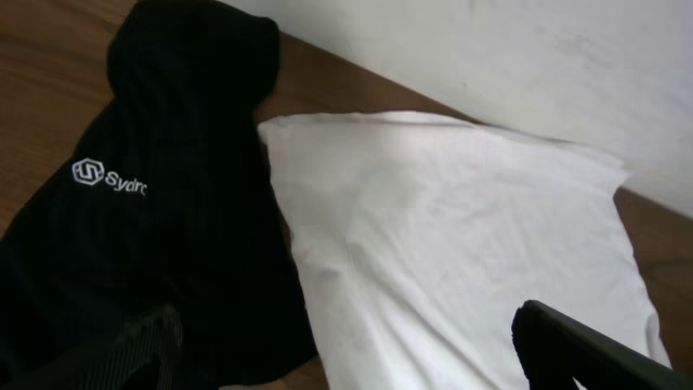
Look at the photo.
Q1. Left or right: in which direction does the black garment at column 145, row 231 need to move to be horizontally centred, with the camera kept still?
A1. Right.

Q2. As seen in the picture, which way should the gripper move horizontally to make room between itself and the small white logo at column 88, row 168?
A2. Right.

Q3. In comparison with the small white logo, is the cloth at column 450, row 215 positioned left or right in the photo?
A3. Right.

